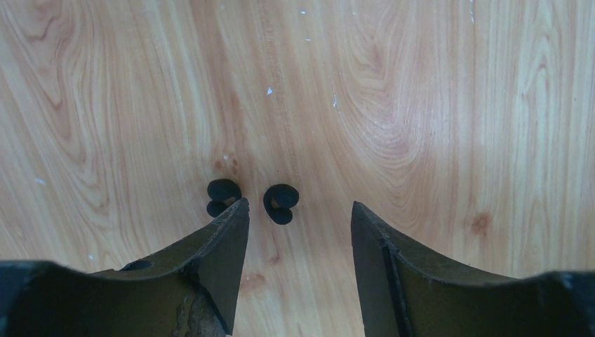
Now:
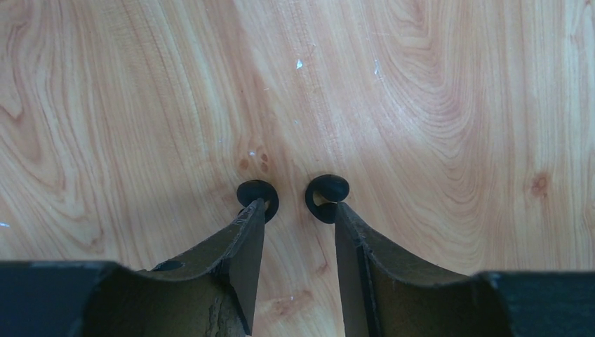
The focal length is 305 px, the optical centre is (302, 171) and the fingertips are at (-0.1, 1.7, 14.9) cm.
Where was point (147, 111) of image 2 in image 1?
[148, 113]
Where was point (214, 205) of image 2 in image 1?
[192, 193]
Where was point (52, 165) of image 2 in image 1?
[78, 144]
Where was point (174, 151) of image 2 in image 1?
[165, 146]
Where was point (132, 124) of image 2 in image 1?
[136, 121]
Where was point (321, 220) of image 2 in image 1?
[274, 220]
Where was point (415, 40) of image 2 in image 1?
[372, 82]
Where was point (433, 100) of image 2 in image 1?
[384, 135]
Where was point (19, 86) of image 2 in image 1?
[60, 83]
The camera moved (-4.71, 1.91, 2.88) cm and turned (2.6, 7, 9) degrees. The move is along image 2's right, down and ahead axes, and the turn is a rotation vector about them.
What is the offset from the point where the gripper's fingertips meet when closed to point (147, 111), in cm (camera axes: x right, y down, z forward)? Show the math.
In image 1: (148, 113)
Lens distortion: small
Corrected for the turn = (148, 113) rotated by (-2.6, -7, -9) degrees = (92, 153)
Shift in x = 92 - 147 = -55 px
Pixels from centre = 92 - 302 = -210 px
Depth = (focal length × move right - pixels from centre × move ahead) / shift = (305 × (-4.71) - (-210) × 2.88) / (-55) = (-1436.55 - (-604.8)) / (-55) = -831.75 / (-55) = 15.1 cm
Right of the camera = (x - centre x) × depth / focal length = (147 - 302) × 15.1 / 305 = -7.7 cm
Down from the camera = (y - centre y) × depth / focal length = (111 - 171) × 15.1 / 305 = -3.0 cm
From the fingertips = (right, down, depth) - fingertips = (-7.7, -3.0, 15.1) - (-0.1, 1.7, 14.9) = (-7.6, -4.7, 0.2) cm
Between the fingers? no
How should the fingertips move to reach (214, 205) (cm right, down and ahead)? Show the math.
In image 1: (192, 193)
Lens distortion: small
Corrected for the turn = (192, 193) rotated by (-2.6, -7, -9) degrees = (153, 230)
Shift in x = 153 - 214 = -61 px
Pixels from centre = 153 - 302 = -149 px
Depth = (focal length × move right - pixels from centre × move ahead) / shift = (305 × (-4.71) - (-149) × 2.88) / (-61) = (-1436.55 - (-429.12)) / (-61) = -1007.43 / (-61) = 16.5 cm
Right of the camera = (x - centre x) × depth / focal length = (214 - 302) × 16.5 / 305 = -4.8 cm
Down from the camera = (y - centre y) × depth / focal length = (205 - 171) × 16.5 / 305 = 1.8 cm
From the fingertips = (right, down, depth) - fingertips = (-4.8, 1.8, 16.5) - (-0.1, 1.7, 14.9) = (-4.7, 0.1, 1.6) cm
Between the fingers? maybe
